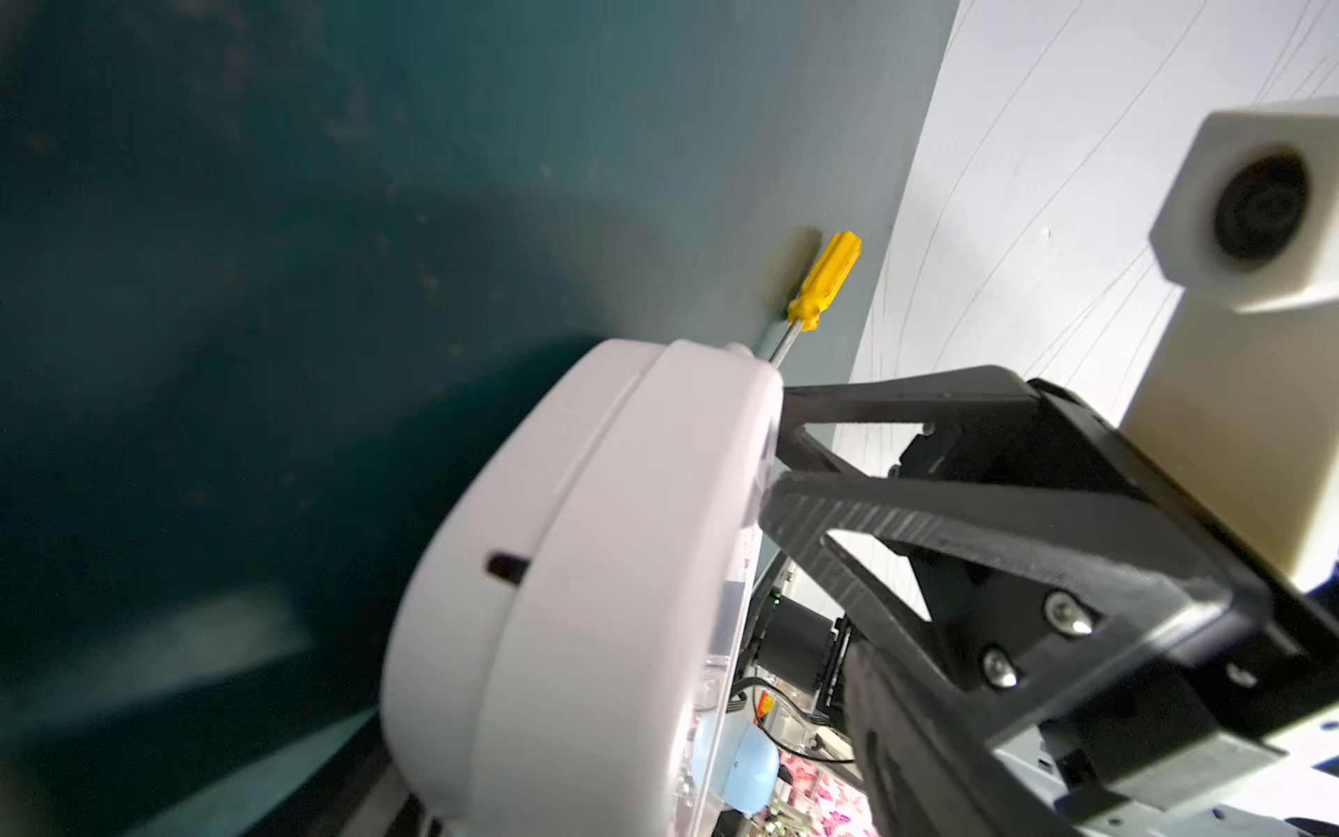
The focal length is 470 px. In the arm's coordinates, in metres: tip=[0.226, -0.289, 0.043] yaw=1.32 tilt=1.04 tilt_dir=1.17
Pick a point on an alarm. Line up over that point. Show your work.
Alarm: at (579, 579)
Spot straight below the gripper: (531, 587)
Error right in the image ≈ -0.016 m (measured parallel to the ground, though from here the point appears right of the landing spot)
Error up in the image ≈ 0.045 m
Image right, in the arm's axes = (cos(yaw), sin(yaw)) = (cos(1.32), sin(1.32)) = (0.248, 0.969)
Image up, in the arm's axes = (-sin(yaw), cos(yaw)) = (-0.969, 0.248)
Move = error right × image right + error up × image up = -0.016 × (0.248, 0.969) + 0.045 × (-0.969, 0.248) = (-0.048, -0.004) m
Goal = tip + move = (0.226, -0.289) + (-0.048, -0.004) = (0.178, -0.293) m
Distance to move = √((-0.048)² + (-0.004)²) = 0.048 m
Already lined up (within 0.02 m)? 0.048 ≥ 0.02, so no
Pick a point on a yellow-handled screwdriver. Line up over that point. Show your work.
Yellow-handled screwdriver: at (825, 280)
Spot straight below the gripper: (531, 587)
Error right in the image ≈ 0.189 m
Error up in the image ≈ 0.014 m
Image right, in the arm's axes = (cos(yaw), sin(yaw)) = (cos(1.32), sin(1.32)) = (0.248, 0.969)
Image up, in the arm's axes = (-sin(yaw), cos(yaw)) = (-0.969, 0.248)
Move = error right × image right + error up × image up = 0.189 × (0.248, 0.969) + 0.014 × (-0.969, 0.248) = (0.033, 0.187) m
Goal = tip + move = (0.226, -0.289) + (0.033, 0.187) = (0.259, -0.102) m
Distance to move = √(0.033² + 0.187²) = 0.190 m
Already lined up (within 0.02 m)? 0.190 ≥ 0.02, so no
